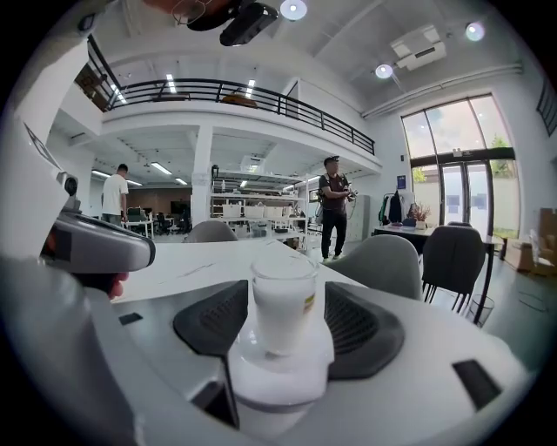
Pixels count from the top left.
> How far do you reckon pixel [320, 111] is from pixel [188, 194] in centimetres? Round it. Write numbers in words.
seven hundred forty-nine centimetres
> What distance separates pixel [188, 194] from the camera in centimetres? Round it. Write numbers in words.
six hundred fifty-four centimetres
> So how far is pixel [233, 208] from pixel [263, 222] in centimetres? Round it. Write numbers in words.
sixty-five centimetres
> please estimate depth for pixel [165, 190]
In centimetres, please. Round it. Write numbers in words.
five hundred ninety-seven centimetres
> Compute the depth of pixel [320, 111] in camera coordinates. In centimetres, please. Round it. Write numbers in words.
three hundred centimetres
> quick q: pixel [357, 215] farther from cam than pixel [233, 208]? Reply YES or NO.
YES
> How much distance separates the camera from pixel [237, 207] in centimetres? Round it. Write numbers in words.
two hundred thirty-seven centimetres
